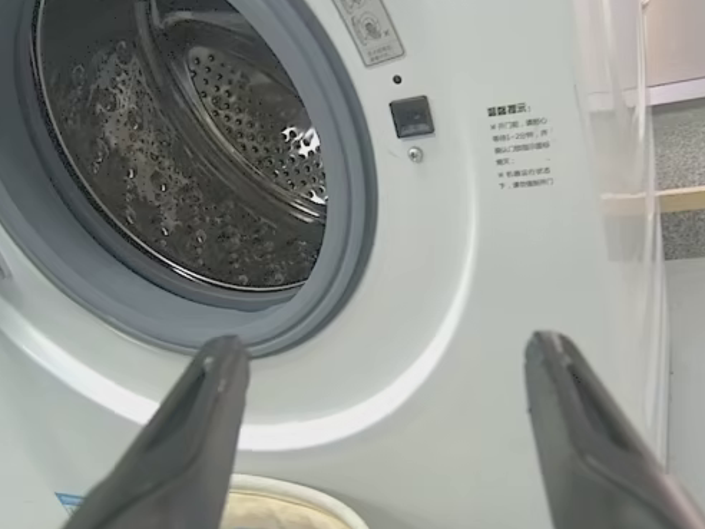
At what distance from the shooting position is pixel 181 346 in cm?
57.5

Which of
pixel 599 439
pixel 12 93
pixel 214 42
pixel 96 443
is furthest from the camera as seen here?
pixel 214 42

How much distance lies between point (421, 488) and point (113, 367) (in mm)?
287

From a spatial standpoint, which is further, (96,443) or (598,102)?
(96,443)

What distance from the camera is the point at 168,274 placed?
63.2 centimetres

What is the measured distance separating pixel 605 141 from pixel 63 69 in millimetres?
456

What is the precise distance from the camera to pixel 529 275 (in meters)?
0.404

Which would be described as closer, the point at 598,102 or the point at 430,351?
the point at 598,102

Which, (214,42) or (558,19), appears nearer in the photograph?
(558,19)

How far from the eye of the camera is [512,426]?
1.542ft

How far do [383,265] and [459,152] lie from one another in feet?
0.332

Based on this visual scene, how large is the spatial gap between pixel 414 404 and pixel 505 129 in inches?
8.42

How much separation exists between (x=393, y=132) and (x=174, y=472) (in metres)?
0.345

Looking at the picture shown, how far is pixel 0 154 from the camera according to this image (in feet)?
1.806

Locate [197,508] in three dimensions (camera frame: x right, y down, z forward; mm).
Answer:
(-18, 28, 83)

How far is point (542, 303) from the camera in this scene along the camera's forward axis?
1.348 feet

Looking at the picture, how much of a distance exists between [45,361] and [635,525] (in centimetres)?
64.0

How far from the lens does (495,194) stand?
0.385 m

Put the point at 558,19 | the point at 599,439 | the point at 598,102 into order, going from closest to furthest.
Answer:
the point at 599,439
the point at 558,19
the point at 598,102

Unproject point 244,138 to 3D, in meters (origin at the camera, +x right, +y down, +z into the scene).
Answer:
(-0.134, -0.154, 0.870)

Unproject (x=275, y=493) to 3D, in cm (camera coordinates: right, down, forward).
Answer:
(-6.3, 18.5, 57.6)

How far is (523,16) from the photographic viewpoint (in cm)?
33.2

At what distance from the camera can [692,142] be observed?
112.2 cm
